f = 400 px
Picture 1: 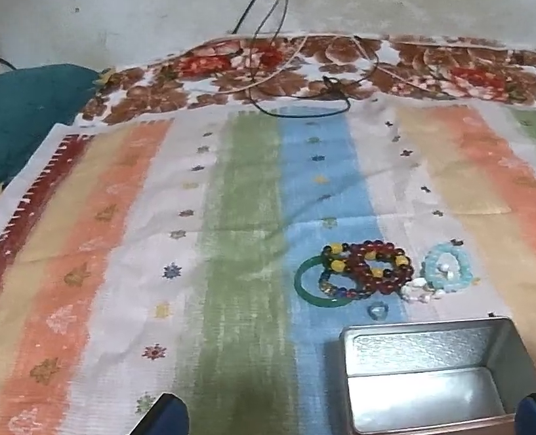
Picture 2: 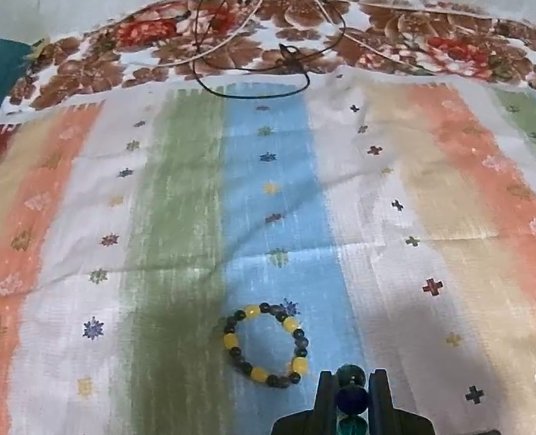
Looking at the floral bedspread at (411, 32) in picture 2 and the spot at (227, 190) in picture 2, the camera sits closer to the spot at (227, 190) in picture 2.
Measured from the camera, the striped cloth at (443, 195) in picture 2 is 45.9 centimeters away.
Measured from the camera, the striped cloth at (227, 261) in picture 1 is 45.6 centimeters away.
